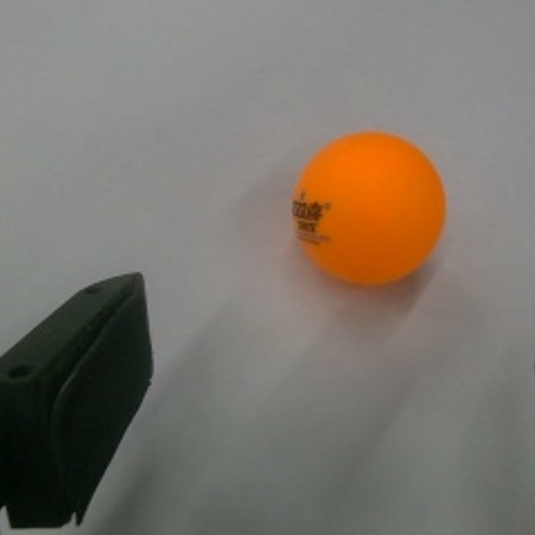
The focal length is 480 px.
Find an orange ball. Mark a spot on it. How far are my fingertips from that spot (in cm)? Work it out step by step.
Where the fingertips would meet: pixel (340, 295), depth ≈ 11.2 cm
Orange ball: pixel (371, 203), depth ≈ 11.2 cm
Ahead = object depth − fingertip depth = 11.2 − 11.2 = 0.0 cm
Right of the fingertips ≈ 0.7 cm
Down from the fingertips ≈ -2.1 cm
Total distance = √(ahead² + right² + down²) = √(0.0² + 0.7² + (-2.1)²) = 2.2 cm
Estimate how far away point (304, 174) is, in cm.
12.2
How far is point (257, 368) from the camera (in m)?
0.12
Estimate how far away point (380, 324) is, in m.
0.13
